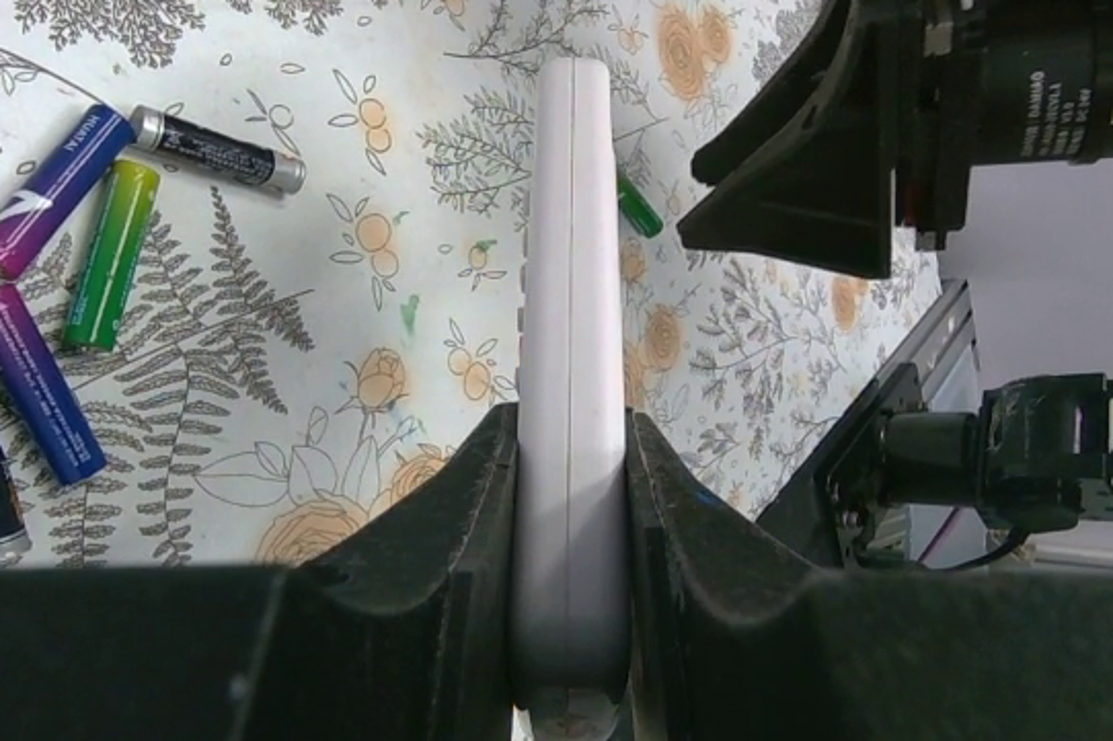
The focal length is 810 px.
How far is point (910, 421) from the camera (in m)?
0.535
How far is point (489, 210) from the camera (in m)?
0.281
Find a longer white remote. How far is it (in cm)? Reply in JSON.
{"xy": [567, 559], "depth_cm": 10.5}
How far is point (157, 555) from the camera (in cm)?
18.6
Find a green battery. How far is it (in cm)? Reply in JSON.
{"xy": [93, 323], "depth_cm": 17.2}
